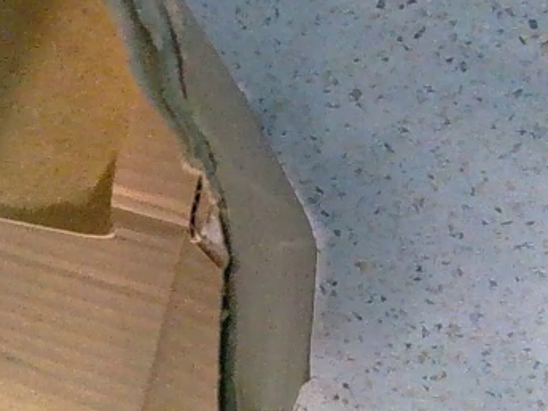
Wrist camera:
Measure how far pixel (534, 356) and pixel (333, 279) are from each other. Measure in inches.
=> Straight line: 2.7 in.
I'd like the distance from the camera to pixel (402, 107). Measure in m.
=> It's about 0.214 m away.
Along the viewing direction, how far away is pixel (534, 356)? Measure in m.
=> Roughly 0.212 m from the viewpoint.
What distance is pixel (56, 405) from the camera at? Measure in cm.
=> 23.0 cm.
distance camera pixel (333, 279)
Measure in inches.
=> That's 8.6 in.
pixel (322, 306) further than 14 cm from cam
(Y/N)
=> Y.
